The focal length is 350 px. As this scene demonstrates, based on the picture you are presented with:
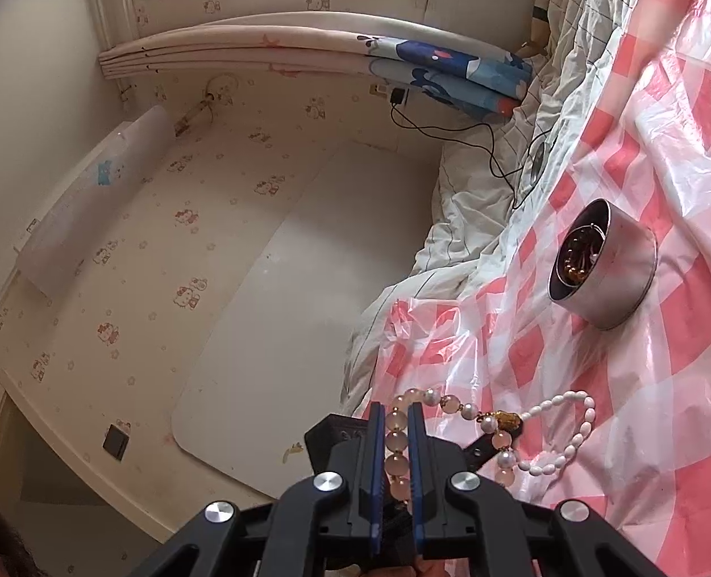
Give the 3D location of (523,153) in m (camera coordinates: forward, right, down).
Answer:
(0.770, 0.413, -0.358)

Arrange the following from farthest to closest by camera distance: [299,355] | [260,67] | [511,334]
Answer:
[260,67] > [299,355] > [511,334]

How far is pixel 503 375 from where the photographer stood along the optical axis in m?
0.40

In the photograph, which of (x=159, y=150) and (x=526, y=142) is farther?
(x=159, y=150)

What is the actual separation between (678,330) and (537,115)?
735 mm

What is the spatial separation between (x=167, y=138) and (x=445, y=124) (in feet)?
4.13

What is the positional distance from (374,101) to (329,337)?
3.106 ft

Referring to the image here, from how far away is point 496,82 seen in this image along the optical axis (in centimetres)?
78.9

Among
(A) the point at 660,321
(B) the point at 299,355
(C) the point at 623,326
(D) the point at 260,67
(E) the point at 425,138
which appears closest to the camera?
(A) the point at 660,321

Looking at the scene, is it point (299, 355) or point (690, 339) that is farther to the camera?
point (299, 355)

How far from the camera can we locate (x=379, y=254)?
46.27 inches

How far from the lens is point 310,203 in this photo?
1297mm

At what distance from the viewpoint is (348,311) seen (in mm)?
1063

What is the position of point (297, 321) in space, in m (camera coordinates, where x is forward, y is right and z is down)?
(1.044, -0.175, 0.098)

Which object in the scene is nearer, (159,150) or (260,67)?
(260,67)

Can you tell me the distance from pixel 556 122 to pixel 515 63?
35.2 cm

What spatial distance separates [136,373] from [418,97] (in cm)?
134.0

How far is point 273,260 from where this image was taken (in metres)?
1.16

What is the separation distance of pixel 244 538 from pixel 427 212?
130.0cm

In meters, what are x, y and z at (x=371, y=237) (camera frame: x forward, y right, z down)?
(1.215, 0.055, -0.180)

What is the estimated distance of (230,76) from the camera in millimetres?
1395

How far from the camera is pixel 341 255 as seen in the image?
1172 millimetres

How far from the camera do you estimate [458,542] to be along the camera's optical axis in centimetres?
5.6
